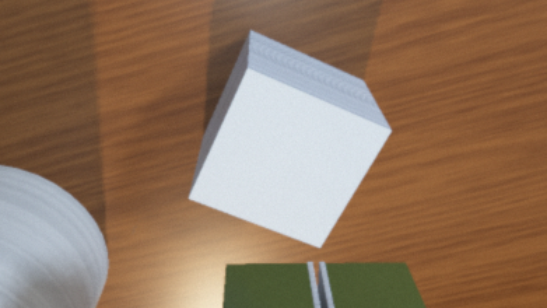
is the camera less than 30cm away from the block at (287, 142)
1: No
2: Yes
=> 2
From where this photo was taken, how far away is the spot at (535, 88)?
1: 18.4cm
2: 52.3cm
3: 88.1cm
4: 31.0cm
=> 1
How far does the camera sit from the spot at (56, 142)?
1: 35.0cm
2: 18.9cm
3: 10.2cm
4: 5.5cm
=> 2
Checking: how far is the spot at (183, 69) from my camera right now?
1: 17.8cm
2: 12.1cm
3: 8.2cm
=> 1
